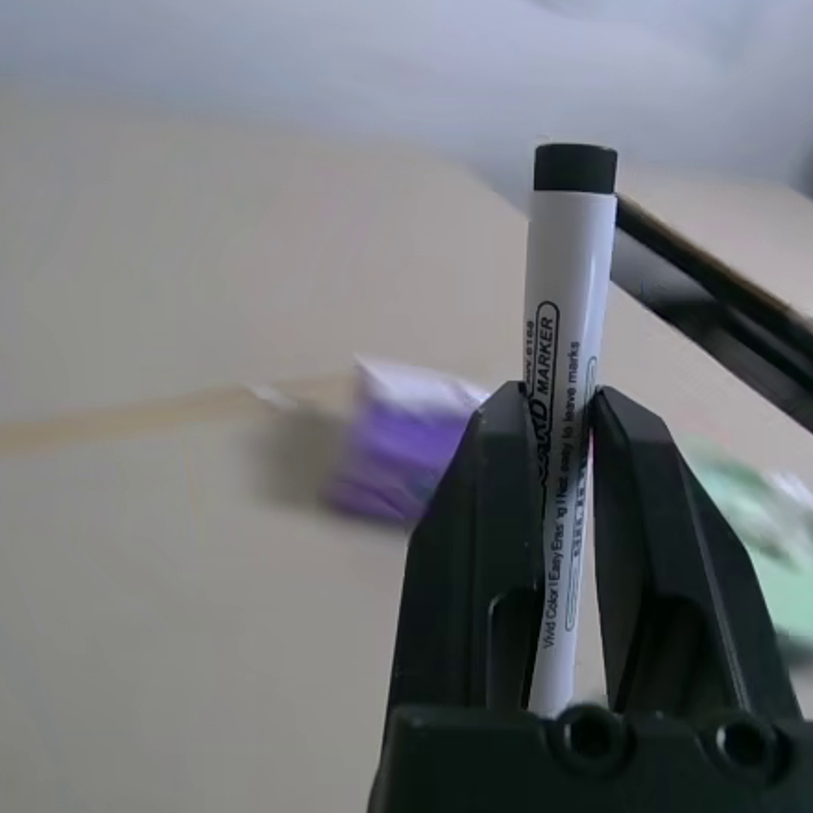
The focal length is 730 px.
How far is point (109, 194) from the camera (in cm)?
68.7
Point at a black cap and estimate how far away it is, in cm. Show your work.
Pixel: (564, 167)
Edges: (534, 169), (614, 169)
Size in the image = 614 − 534 = 80 px
Physical size ≈ 1.3 cm
Distance = focal length × physical size / size in the image = 730 × 1.3 / 80 = 11.9 cm
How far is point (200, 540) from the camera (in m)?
0.41
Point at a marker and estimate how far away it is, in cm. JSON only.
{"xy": [573, 202], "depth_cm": 11.5}
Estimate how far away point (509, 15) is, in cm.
124.1
